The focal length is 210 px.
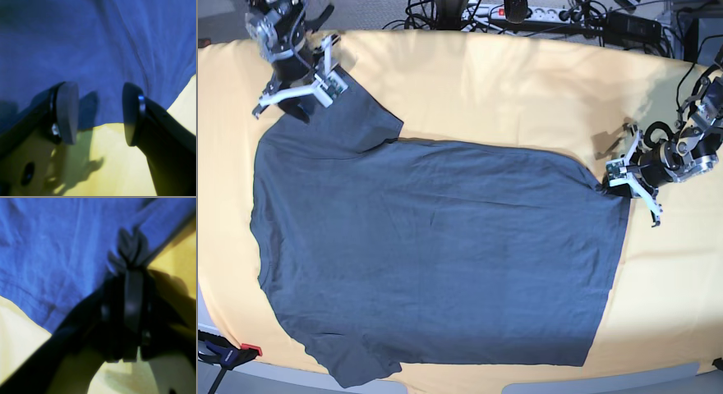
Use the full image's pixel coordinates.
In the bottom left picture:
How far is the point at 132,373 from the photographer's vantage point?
0.12 metres

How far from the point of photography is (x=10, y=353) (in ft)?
0.67

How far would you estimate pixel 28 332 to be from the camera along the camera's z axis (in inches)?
6.79

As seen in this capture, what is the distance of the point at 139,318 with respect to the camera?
89 millimetres

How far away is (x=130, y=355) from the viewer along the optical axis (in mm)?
96

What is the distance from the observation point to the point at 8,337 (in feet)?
0.65
